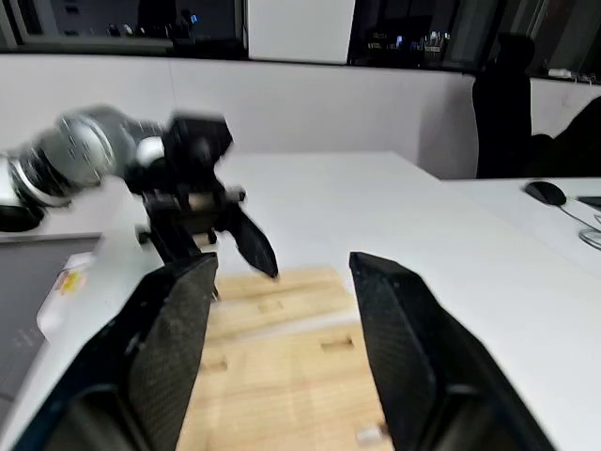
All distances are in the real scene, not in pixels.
How much distance lies between point <315, 403> and point <156, 209>, point to point?
21 cm

Work out how far point <400, 272> is from point <101, 336>.
7 cm

Tell me how far into the scene point <156, 209> sits, measured from the camera.
22 cm

Determine whether point <101, 336> is positioned at a distance of less than 2 cm from the camera. (yes/no)
No

Checking: how far is point <315, 403> from my camera right now?
24 cm

How far is point <152, 322> from where the picture was taken?
6 cm

Out of point <156, 333> and point <202, 145>, which is closer in?
Point <156, 333>

What is the distance between point <152, 322> and point <202, 145>, measured point to point?
18 cm

